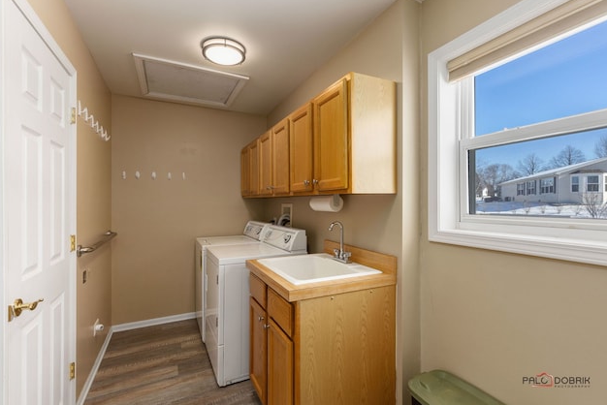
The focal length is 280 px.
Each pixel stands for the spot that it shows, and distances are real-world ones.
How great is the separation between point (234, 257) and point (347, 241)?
861mm

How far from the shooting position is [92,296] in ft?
7.23

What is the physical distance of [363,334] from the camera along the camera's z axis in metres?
1.53

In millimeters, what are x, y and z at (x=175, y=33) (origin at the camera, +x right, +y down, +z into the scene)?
(-876, -1155, 1926)

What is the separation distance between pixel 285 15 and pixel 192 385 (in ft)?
8.74

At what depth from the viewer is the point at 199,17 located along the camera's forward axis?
1775 mm

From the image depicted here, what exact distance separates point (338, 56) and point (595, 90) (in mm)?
1558

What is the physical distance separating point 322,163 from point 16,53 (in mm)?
1424

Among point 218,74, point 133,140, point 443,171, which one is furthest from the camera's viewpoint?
point 133,140

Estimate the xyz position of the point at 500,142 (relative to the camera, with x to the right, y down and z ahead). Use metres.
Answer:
(0.96, -0.29, 1.36)

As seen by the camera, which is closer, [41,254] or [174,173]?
[41,254]

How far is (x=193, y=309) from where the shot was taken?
336 centimetres

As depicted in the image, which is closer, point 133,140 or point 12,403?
point 12,403

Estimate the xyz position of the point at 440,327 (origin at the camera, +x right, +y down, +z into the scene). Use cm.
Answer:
(75, 69, 154)

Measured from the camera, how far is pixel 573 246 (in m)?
1.03

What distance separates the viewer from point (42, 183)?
1337mm

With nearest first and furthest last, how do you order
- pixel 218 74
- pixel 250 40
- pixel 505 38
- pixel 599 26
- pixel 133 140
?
pixel 599 26, pixel 505 38, pixel 250 40, pixel 218 74, pixel 133 140

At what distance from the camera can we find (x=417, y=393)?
1350mm

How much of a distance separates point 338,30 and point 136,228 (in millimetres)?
2798

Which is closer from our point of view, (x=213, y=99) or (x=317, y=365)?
(x=317, y=365)

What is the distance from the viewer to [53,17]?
1474 millimetres

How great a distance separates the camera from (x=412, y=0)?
162 centimetres

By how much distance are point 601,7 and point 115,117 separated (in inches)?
145
